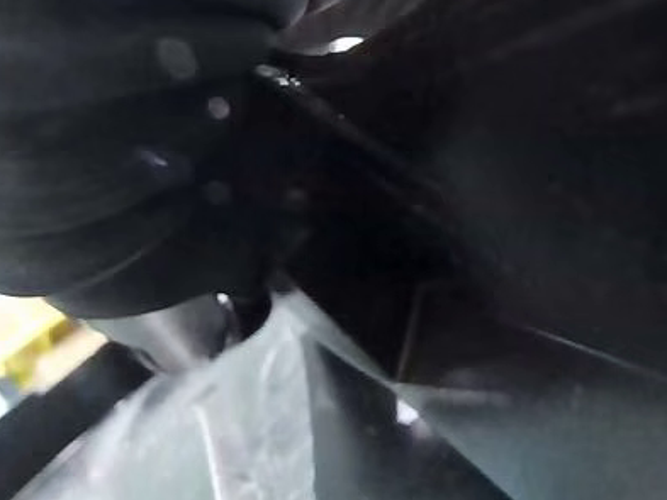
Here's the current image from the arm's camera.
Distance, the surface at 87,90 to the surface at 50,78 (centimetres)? 0.3 cm
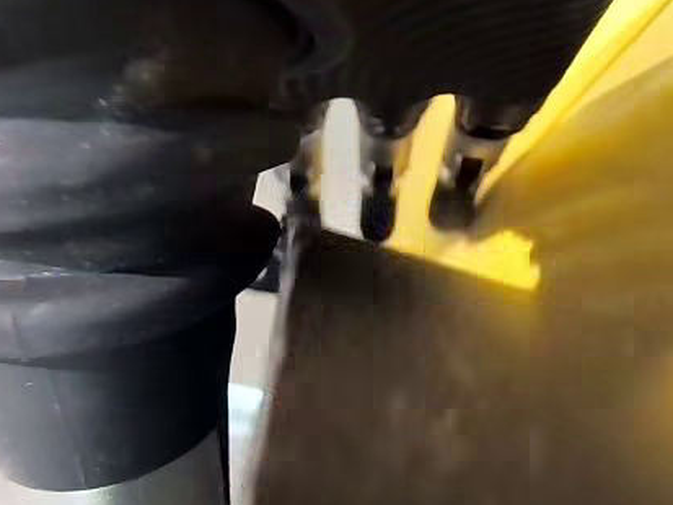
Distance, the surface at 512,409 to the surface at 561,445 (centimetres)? 1.2 cm
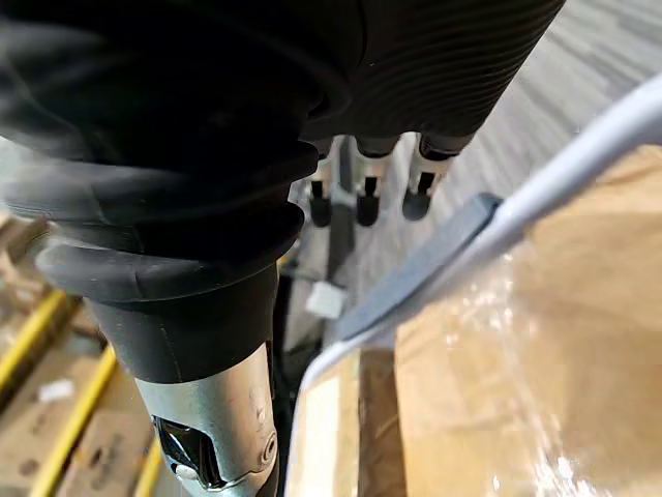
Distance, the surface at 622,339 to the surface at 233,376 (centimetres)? 16.9 cm
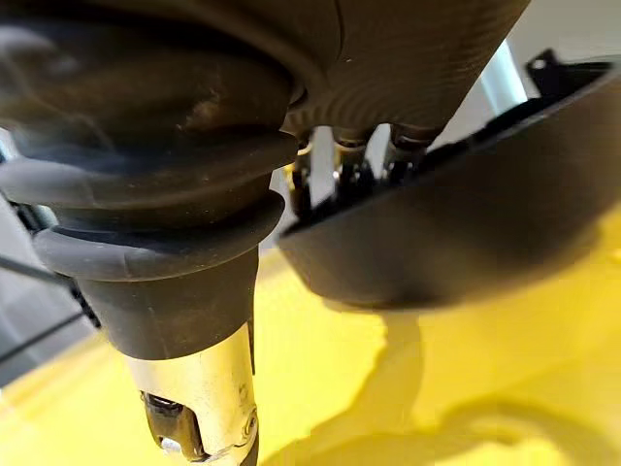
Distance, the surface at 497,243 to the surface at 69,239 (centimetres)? 13.9 cm
